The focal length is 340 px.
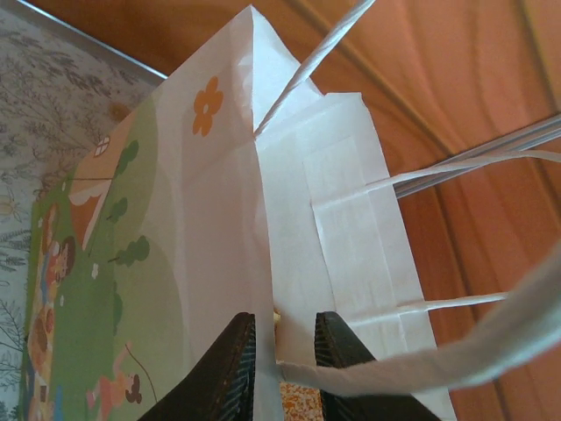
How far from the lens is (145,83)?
1.420ft

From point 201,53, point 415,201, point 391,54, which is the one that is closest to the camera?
point 201,53

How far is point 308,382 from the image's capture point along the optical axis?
3.16 inches

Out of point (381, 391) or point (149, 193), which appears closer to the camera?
point (381, 391)

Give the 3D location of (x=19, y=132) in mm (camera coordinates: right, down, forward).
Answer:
(-238, -71, 308)

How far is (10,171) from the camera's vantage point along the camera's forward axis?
0.293 meters

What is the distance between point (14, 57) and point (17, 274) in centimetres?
21.1

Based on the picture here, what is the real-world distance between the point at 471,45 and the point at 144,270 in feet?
1.843

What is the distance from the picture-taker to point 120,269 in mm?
171

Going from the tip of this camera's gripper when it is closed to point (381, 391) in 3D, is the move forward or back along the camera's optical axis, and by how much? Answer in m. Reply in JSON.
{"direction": "back", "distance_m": 0.042}

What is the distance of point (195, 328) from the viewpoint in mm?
127

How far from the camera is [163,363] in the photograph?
136mm

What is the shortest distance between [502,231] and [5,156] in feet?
2.709

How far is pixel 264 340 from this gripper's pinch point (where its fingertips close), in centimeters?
0.8

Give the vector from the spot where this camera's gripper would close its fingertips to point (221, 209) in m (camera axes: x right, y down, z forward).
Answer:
(-0.023, -0.033, 0.028)

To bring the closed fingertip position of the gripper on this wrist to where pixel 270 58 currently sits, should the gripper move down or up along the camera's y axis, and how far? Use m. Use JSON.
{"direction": "up", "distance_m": 0.099}

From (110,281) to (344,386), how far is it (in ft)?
0.498

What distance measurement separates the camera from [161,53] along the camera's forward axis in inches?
18.03

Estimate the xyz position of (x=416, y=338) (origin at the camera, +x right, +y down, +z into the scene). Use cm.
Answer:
(7.3, 6.9, 18.2)

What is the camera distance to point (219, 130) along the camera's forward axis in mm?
133

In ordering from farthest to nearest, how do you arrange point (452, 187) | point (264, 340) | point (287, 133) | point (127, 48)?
1. point (452, 187)
2. point (127, 48)
3. point (287, 133)
4. point (264, 340)

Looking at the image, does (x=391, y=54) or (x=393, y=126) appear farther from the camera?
(x=393, y=126)

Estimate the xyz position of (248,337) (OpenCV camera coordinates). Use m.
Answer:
(-0.008, 0.030, 0.080)

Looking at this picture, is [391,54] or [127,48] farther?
[391,54]

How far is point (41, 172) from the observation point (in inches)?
12.22

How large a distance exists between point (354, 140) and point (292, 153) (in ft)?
0.132

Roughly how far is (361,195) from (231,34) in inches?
4.69
